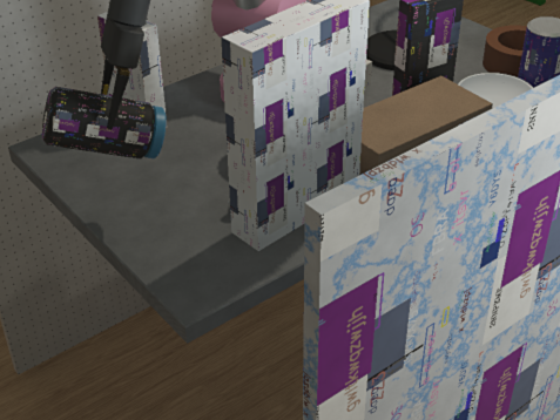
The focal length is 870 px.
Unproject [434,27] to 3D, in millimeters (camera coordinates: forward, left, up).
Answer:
(1327, -234, 276)

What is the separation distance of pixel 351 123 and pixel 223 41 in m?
0.24

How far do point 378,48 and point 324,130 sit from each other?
47.7 cm

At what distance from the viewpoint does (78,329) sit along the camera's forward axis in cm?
205.3

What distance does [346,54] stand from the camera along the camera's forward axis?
108.4 cm

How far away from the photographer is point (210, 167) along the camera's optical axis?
1.30 metres

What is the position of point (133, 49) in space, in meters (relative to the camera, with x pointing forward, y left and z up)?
(1.027, 0.175, 0.191)

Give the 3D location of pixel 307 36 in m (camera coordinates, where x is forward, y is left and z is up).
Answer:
(1.016, -0.031, 0.202)

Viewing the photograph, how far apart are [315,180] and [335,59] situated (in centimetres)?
17.1

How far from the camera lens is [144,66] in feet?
4.22

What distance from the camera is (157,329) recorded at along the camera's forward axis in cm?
211.5

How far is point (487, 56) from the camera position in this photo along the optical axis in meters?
1.50

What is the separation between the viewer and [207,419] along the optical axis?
1.90m

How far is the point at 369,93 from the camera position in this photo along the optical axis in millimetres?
1461

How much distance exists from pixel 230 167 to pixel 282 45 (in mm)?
185

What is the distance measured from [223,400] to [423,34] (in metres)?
0.99

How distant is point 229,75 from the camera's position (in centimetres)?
101.6
